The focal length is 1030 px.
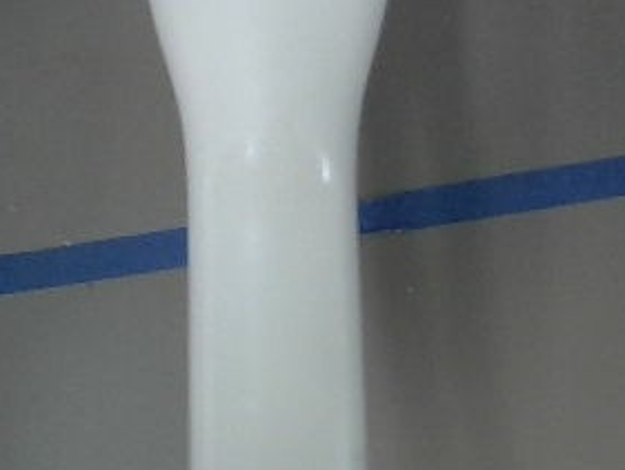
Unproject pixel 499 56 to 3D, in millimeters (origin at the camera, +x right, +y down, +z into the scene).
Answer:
(44, -42, 253)

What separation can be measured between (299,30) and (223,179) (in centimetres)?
2.1

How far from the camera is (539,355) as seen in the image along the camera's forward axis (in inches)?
10.51

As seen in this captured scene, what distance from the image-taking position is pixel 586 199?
0.262 meters

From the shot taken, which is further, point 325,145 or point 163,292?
point 163,292

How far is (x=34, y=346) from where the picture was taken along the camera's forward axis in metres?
0.251

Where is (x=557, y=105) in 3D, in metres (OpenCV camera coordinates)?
(0.058, -0.031, 0.257)

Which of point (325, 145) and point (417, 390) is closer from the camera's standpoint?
point (325, 145)

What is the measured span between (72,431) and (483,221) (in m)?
0.116

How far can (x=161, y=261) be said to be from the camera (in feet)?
0.824

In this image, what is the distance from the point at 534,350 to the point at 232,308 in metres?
0.152

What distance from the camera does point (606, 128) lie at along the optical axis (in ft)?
0.853

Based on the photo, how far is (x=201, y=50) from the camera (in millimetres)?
137

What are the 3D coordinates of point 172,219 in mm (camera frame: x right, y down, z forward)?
(-34, -4, 250)

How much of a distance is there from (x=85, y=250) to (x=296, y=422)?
0.133m

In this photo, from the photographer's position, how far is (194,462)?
0.131m

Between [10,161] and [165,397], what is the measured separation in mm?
70

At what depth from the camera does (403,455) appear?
268mm

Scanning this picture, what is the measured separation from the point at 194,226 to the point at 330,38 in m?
0.030

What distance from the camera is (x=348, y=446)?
0.130m

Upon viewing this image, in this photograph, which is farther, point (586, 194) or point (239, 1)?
point (586, 194)
